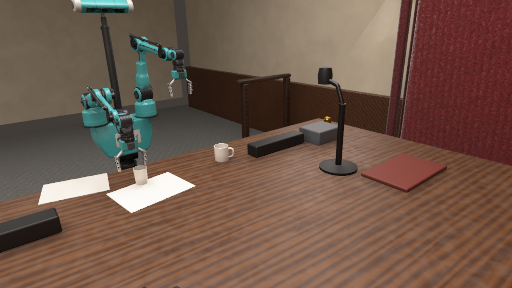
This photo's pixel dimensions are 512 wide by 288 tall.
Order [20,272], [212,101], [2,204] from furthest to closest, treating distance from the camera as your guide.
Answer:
[212,101], [2,204], [20,272]

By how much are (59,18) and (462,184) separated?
7003 mm

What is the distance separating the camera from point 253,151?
2085 millimetres

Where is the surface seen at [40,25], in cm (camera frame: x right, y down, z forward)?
(-395.1, -217.2, 597.9)

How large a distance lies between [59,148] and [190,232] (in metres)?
4.225

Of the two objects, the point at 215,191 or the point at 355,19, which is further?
the point at 355,19

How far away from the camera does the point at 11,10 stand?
5674 millimetres

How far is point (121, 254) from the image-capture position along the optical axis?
121.5 cm

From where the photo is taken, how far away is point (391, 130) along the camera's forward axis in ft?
9.492

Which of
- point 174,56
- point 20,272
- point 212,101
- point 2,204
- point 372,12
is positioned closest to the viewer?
point 20,272

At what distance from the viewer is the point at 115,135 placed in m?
2.291

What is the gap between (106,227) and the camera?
1385 millimetres

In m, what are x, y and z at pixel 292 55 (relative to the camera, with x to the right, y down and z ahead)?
(0.515, -1.248, 4.600)

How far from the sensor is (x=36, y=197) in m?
1.652

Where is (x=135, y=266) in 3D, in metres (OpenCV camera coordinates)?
(-0.425, 0.432, 1.151)

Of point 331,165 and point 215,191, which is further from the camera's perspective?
point 331,165

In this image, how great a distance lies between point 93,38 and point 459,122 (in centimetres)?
664.9

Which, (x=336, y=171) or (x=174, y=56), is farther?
(x=174, y=56)

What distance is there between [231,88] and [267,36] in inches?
45.67

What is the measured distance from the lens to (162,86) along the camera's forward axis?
25.307 feet

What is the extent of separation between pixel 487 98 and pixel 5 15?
278.97 inches

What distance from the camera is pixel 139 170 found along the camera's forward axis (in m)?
1.711

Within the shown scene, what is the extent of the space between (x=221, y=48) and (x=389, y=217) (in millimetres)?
5124
